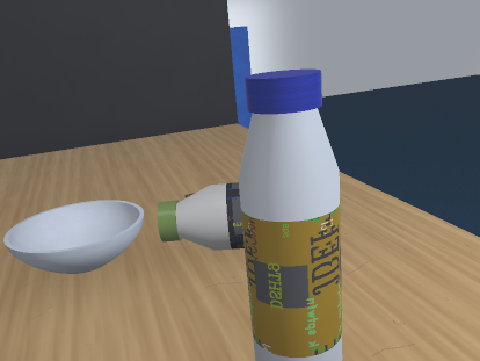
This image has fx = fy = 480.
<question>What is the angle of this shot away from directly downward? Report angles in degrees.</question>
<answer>73</answer>
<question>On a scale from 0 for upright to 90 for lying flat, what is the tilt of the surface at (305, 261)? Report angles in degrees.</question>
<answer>0</answer>
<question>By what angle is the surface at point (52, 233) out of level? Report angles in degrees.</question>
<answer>46</answer>
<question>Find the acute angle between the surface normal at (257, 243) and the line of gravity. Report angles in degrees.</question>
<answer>90</answer>
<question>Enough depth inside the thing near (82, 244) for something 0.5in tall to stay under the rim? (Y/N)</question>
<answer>Y</answer>
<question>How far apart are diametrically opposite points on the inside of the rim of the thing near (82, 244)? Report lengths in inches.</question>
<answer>3.6</answer>
